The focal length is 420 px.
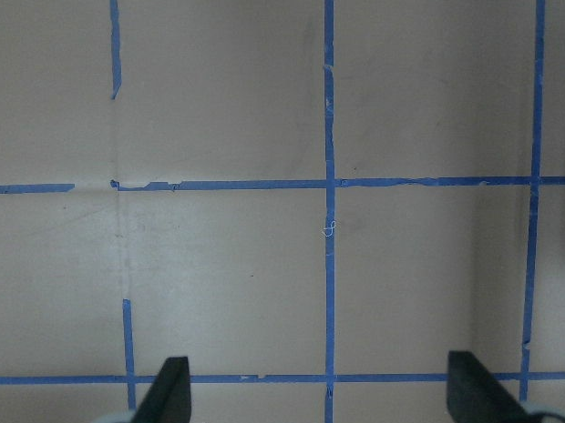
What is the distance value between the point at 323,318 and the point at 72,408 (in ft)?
1.09

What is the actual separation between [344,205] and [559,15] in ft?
1.04

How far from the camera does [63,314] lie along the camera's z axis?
514 millimetres

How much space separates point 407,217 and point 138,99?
340mm

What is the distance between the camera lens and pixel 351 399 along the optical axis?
52.1cm

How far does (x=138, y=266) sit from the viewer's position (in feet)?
1.66

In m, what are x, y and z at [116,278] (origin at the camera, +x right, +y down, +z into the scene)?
(-0.199, 0.081, 0.508)

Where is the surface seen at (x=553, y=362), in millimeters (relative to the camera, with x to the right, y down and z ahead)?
(330, 184, 512)

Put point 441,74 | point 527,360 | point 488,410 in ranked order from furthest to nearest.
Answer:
point 527,360
point 441,74
point 488,410

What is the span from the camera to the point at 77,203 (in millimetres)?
499

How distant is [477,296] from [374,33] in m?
0.33

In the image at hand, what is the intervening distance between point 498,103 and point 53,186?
52.3 cm

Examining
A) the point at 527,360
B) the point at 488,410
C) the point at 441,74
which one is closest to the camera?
the point at 488,410

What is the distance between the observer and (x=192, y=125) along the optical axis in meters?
0.49

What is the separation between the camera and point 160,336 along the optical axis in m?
0.52

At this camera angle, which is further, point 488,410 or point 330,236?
point 330,236

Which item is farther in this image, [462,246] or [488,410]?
[462,246]

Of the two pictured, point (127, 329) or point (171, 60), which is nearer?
point (171, 60)

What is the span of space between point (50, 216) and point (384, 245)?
1.297 ft

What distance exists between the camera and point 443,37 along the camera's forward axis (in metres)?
0.47

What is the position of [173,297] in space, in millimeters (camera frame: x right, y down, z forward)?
(-131, 103, 510)

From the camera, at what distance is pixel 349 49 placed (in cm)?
47.6

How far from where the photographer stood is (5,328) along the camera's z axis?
1.696 feet
